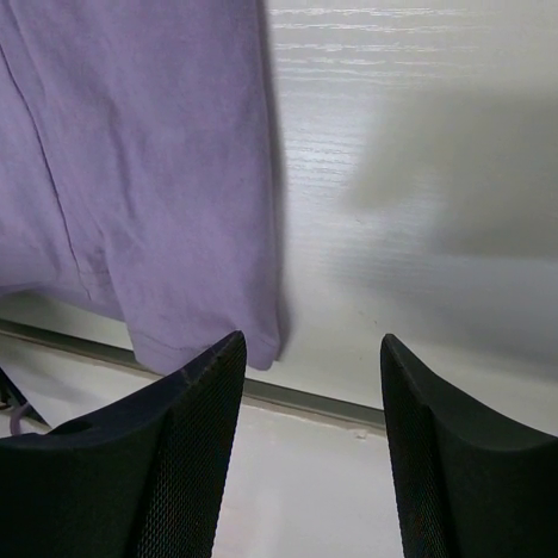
Question: Tell me the distance between the camera and the lavender cloth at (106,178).
Answer: Estimated at 198 mm.

Question: Would the gripper have to move left or right to meet the lavender cloth?
Answer: I'd say left.

